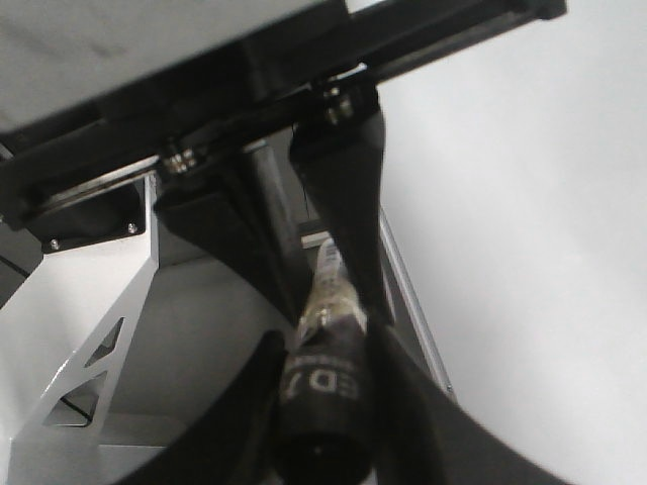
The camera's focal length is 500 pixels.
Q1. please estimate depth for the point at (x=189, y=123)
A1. 113 millimetres.

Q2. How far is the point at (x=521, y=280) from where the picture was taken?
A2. 382 millimetres.

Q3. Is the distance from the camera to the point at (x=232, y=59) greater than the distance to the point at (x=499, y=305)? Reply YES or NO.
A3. NO.

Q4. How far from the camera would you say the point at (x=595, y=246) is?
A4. 335 millimetres.

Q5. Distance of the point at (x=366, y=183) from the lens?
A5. 130 millimetres.

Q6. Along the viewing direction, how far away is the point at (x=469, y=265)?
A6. 427 millimetres.

